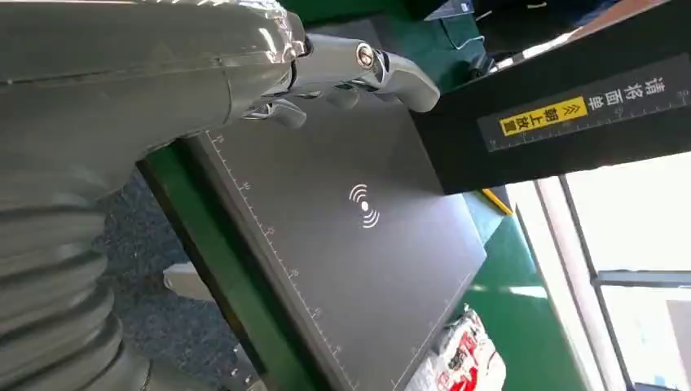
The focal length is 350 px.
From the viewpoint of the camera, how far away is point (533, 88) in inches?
16.84

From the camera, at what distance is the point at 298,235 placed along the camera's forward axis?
358mm

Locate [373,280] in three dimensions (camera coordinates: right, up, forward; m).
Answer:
(0.026, -0.099, 0.417)

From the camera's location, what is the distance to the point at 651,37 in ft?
1.146

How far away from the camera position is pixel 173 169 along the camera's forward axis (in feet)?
1.048

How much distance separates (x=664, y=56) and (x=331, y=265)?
40.3cm

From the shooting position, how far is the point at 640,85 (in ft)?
1.213

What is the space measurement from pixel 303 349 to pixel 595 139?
41.3cm

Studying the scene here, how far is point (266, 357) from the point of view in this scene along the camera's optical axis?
1.147 ft

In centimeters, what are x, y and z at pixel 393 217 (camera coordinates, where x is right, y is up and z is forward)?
(5.5, -2.7, 46.4)

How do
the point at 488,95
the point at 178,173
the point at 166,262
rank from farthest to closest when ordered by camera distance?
the point at 166,262, the point at 488,95, the point at 178,173

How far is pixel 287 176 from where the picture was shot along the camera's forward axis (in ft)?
1.192

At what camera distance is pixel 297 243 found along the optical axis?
35.5 cm

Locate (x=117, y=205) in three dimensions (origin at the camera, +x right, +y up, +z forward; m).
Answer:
(-0.610, -0.022, 0.903)

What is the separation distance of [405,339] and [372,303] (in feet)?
0.230

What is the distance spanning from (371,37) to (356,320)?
377mm

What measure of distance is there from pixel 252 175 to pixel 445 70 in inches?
19.50

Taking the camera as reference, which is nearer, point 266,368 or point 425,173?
point 266,368

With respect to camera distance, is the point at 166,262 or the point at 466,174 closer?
the point at 466,174

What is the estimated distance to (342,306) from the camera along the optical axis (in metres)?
0.377

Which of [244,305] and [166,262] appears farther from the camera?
[166,262]

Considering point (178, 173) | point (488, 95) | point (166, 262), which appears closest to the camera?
point (178, 173)

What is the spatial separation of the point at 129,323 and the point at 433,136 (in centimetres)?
86.9
